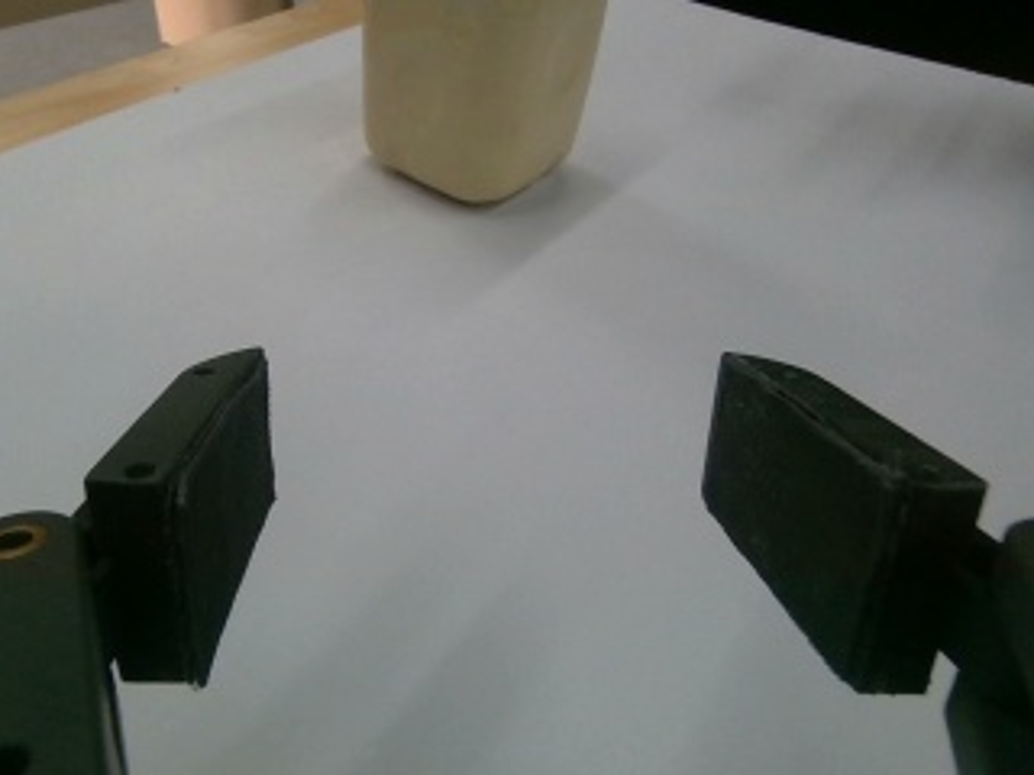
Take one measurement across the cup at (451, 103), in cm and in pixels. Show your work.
True span ≈ 9.8 cm
Endpoints: (363, 103), (583, 103)
Apparent span = 583 - 363 = 220 px
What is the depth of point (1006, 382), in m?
0.254
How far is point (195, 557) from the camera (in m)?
0.075
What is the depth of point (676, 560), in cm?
19.2
